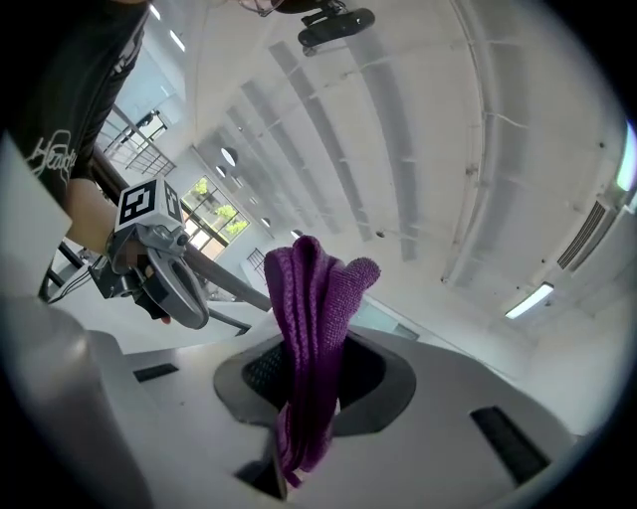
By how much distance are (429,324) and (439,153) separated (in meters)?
3.77

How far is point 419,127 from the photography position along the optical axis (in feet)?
5.15

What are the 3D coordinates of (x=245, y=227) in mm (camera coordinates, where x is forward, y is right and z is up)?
(7707, -3952, 1367)

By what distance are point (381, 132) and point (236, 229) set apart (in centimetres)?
783.9

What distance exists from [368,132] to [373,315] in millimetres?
5820

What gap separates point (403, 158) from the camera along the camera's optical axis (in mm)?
2191

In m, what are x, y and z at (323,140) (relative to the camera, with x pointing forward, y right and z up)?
(2.909, 0.143, 2.497)

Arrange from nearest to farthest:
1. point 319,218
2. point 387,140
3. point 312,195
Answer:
point 387,140 → point 312,195 → point 319,218

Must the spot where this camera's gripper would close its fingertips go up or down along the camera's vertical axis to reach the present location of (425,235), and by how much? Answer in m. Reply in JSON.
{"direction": "up", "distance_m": 0.456}

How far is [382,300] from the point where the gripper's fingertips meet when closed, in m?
4.65

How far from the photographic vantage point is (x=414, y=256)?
393.7 cm

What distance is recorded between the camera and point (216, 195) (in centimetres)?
649.0

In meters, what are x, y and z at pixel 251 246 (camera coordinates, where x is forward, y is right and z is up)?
(8.162, -3.782, 0.345)

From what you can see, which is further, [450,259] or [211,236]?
[211,236]

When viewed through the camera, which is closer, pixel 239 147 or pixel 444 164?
pixel 444 164

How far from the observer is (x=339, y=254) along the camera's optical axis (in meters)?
5.93

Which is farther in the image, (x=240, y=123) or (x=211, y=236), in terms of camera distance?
(x=211, y=236)

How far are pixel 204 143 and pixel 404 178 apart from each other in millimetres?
7902

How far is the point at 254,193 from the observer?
6.61m

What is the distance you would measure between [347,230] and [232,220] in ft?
19.80

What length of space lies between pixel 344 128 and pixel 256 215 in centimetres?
591.0

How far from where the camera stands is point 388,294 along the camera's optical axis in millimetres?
4135

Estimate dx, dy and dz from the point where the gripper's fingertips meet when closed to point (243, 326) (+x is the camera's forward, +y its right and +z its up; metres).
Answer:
(0.753, -0.475, -0.432)

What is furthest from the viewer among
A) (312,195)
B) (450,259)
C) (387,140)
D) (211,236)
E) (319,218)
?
(211,236)

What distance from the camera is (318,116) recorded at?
2.60 meters

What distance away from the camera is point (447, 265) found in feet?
9.52

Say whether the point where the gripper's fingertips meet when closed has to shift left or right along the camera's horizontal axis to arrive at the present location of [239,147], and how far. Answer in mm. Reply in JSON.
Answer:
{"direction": "left", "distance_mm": 3368}
